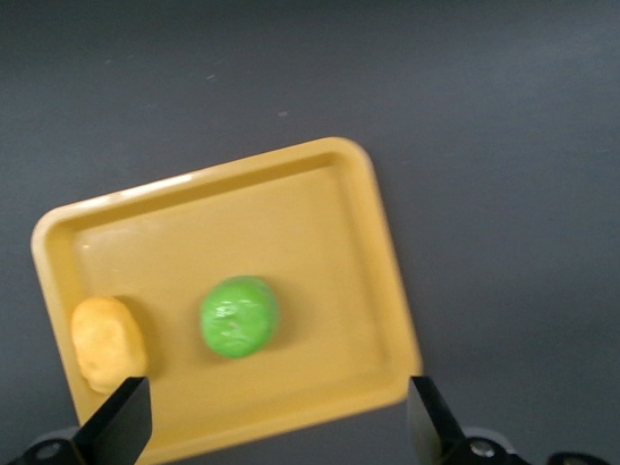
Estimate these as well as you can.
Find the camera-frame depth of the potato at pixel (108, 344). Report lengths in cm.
I'd say 38 centimeters.
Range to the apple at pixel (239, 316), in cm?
It's about 38 centimeters away.
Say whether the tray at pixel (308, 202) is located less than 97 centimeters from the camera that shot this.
yes
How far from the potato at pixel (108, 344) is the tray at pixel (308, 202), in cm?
Roughly 23 centimeters in a straight line.
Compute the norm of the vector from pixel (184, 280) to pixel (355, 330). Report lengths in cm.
About 18 centimeters apart.
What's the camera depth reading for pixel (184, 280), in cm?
I'd estimate 44 centimeters.
